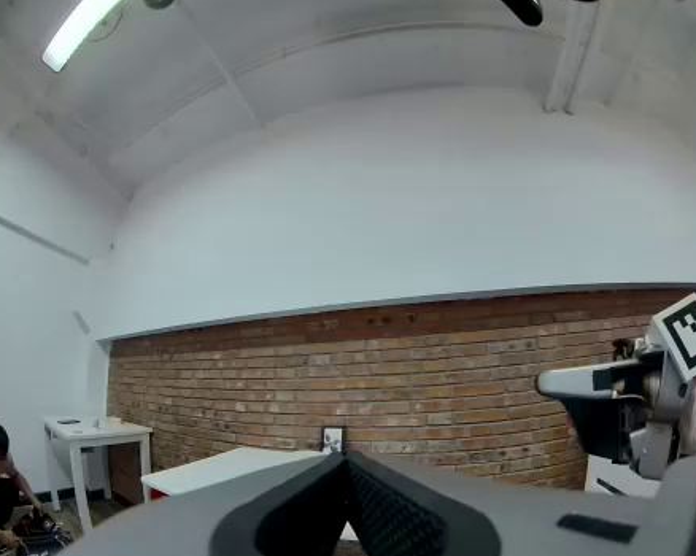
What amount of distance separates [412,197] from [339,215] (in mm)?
377

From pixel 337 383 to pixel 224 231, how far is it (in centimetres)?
116.0

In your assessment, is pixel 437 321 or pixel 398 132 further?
pixel 398 132

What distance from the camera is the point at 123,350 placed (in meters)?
1.50

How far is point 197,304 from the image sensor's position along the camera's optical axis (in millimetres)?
1260

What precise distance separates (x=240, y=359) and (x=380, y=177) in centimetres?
126.5

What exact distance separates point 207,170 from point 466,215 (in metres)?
1.98

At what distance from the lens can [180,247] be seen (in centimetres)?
152.3

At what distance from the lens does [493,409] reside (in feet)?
2.73

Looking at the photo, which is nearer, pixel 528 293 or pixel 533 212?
pixel 528 293

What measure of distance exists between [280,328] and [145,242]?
62.20 inches

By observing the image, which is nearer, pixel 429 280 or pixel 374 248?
pixel 429 280

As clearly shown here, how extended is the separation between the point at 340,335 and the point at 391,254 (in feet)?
1.48

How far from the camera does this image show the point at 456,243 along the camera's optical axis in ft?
3.41

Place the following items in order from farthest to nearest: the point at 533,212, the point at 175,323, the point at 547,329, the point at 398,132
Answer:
the point at 398,132, the point at 175,323, the point at 533,212, the point at 547,329

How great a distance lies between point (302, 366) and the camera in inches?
43.59

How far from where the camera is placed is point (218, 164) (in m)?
1.83

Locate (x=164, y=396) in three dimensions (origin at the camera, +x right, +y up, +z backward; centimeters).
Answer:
(-123.5, -73.5, -122.2)

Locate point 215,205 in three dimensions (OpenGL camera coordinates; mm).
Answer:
(-927, 543, -1589)

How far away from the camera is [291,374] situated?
110.2 centimetres

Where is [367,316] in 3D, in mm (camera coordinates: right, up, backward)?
(96, -185, -1140)

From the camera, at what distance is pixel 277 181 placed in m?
1.50

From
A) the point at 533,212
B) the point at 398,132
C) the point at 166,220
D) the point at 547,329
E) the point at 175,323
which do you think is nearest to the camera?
the point at 547,329
